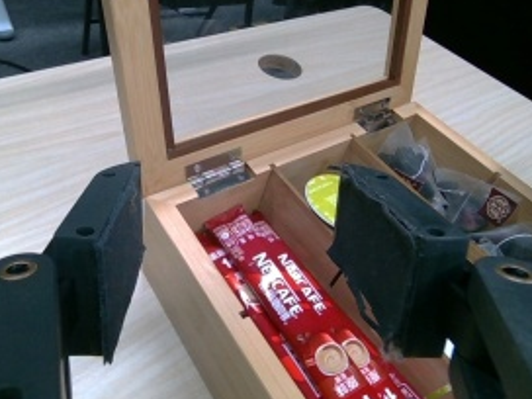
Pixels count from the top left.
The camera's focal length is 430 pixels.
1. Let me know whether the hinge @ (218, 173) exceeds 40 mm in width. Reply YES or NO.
NO
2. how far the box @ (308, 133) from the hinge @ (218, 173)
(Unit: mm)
approx. 71 mm
